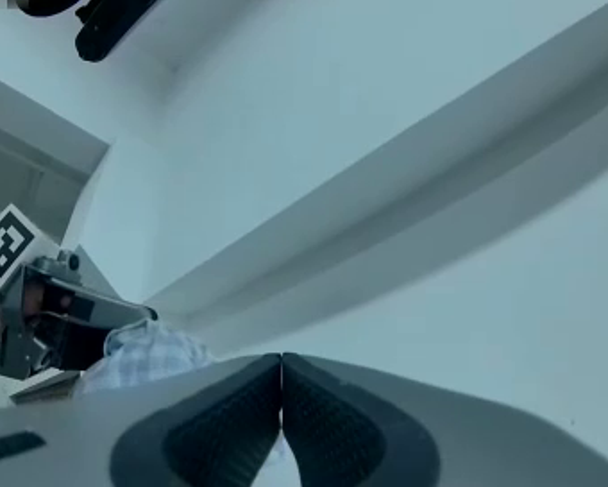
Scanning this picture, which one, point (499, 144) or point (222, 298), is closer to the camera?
point (499, 144)

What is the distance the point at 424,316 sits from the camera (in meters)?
0.365

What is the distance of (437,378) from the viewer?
0.333 meters

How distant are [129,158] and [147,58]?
827 millimetres

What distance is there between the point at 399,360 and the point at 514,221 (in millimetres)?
253

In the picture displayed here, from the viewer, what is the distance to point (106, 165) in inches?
28.34

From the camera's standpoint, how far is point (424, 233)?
0.395 meters

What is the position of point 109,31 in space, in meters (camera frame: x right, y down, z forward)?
(-0.132, -0.146, 0.128)

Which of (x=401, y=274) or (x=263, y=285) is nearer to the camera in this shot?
(x=401, y=274)

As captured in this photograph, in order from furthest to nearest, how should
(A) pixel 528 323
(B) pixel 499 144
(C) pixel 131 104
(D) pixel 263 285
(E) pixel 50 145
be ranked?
(C) pixel 131 104 → (E) pixel 50 145 → (D) pixel 263 285 → (B) pixel 499 144 → (A) pixel 528 323

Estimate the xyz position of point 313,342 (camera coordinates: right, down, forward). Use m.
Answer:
(0.018, 0.169, 0.448)

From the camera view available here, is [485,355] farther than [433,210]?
No

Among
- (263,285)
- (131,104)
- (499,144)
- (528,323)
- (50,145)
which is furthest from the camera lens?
(131,104)

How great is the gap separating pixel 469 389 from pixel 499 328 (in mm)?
88

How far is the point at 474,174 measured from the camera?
373 mm

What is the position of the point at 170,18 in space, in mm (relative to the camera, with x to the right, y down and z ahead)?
(-662, -1138, 1016)

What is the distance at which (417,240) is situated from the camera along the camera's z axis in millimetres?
398

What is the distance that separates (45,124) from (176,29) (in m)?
0.799

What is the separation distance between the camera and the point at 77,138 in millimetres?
814

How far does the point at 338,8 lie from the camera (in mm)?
419

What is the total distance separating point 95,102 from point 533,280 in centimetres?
144.5

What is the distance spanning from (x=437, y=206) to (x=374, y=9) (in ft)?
1.147

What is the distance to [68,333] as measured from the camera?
193 millimetres
